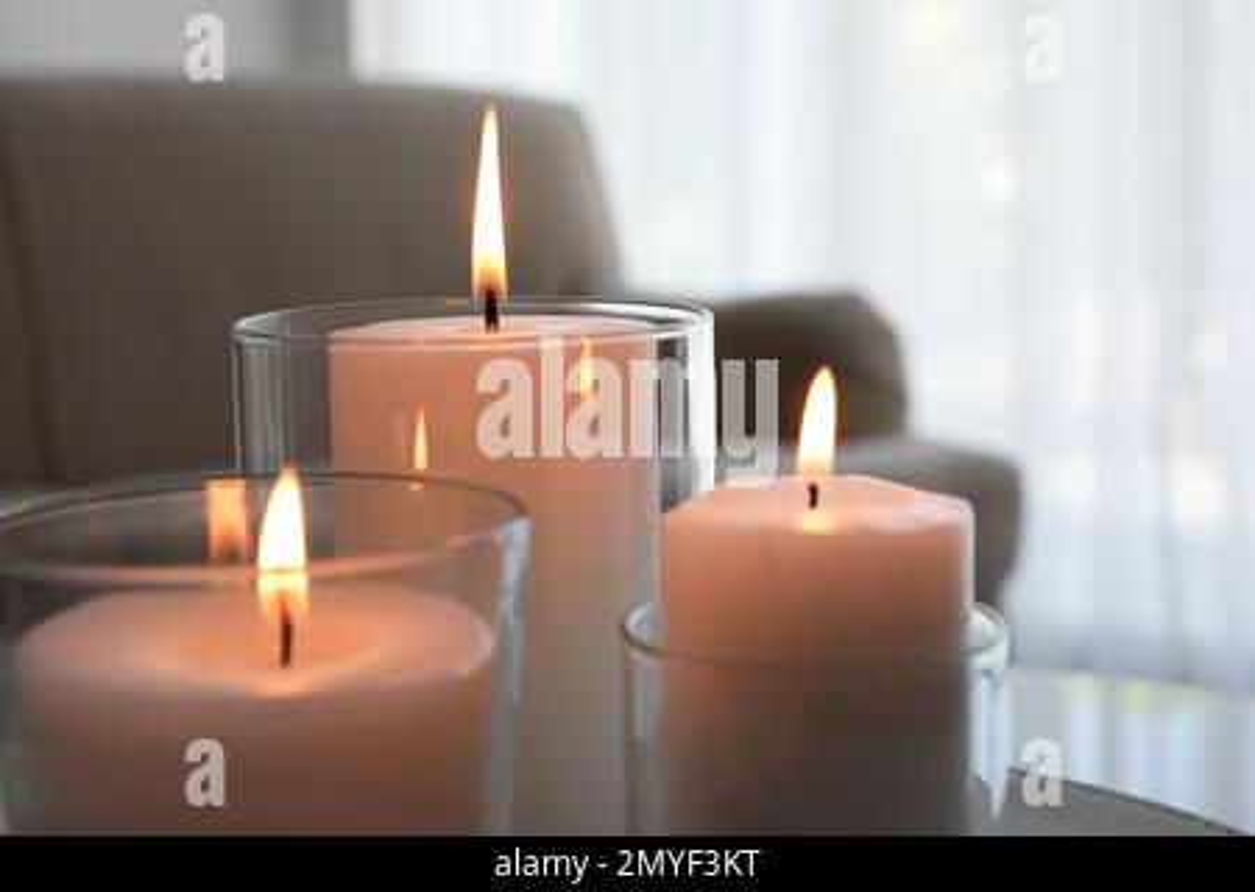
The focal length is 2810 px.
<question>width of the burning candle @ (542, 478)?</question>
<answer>2.6 inches</answer>
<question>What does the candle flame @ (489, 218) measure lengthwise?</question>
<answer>1.7 inches</answer>
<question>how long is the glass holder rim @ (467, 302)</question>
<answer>4.4 inches</answer>
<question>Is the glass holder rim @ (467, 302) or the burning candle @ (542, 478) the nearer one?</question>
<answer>The burning candle</answer>
